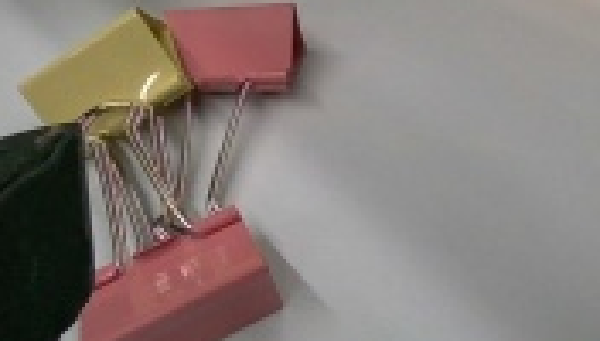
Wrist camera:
Query: how about pixel (x=56, y=86), is it farther than 6 inches from the camera
Result: yes
Query: Which is nearer in depth, pixel (x=311, y=223) or pixel (x=581, y=325)?
Result: The nearer one is pixel (x=581, y=325).
Query: Compared with pixel (x=1, y=165), is pixel (x=403, y=325) closer to the camera?
Result: no
Query: Measure how far pixel (x=311, y=223) and pixel (x=482, y=5) are from each other.
Result: Roughly 3.8 inches.
Query: Estimate how far from the lens pixel (x=482, y=5) is.
Result: It's roughly 9.3 inches from the lens.
Query: Give an estimate of the distance between pixel (x=584, y=18) and pixel (x=581, y=325).
Result: It comes to 4.1 inches.
